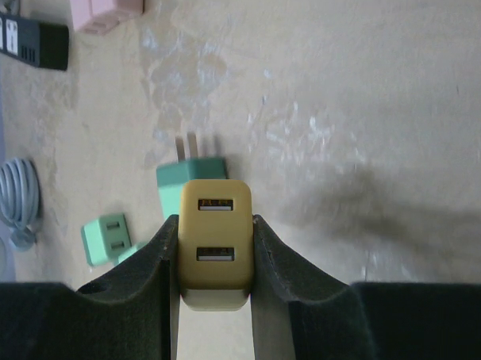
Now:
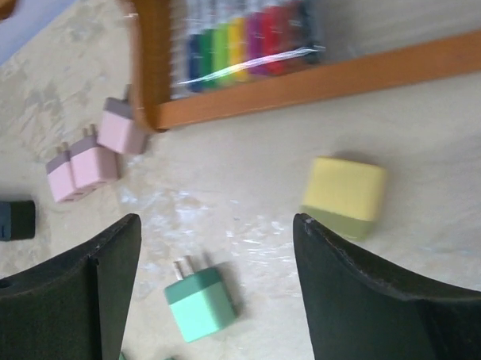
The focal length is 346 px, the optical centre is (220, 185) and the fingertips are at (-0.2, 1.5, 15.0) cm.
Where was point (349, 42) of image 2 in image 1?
out of view
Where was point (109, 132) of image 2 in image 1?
out of view
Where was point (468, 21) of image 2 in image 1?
out of view
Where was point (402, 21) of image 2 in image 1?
out of view
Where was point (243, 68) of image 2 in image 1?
out of view
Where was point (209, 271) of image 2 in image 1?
[215, 161]
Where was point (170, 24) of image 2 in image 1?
out of view
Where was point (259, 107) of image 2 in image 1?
out of view
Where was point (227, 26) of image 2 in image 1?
out of view
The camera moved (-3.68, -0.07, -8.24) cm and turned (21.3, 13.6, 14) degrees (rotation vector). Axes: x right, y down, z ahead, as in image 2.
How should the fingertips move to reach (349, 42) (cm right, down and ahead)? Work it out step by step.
In image 1: out of view, so can't triangulate
Depth by eye ~ 21.9 cm
Right of the camera ~ 8.2 cm
Down from the camera ~ -9.2 cm
From the fingertips = (right, down, depth) - fingertips = (8.2, -9.2, 21.9) - (-0.2, 1.5, 15.0) = (8.4, -10.7, 6.9) cm
Is that point where the fingertips would close? no
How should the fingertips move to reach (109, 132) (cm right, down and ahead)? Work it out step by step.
In image 1: out of view, so can't triangulate
Depth by eye ~ 31.4 cm
Right of the camera = (x - centre x) * depth / focal length = (109 - 220) * 31.4 / 346 = -10.1 cm
Down from the camera = (y - centre y) * depth / focal length = (132 - 185) * 31.4 / 346 = -4.8 cm
From the fingertips = (right, down, depth) - fingertips = (-10.1, -4.8, 31.4) - (-0.2, 1.5, 15.0) = (-9.9, -6.3, 16.4) cm
Is that point where the fingertips would close? no
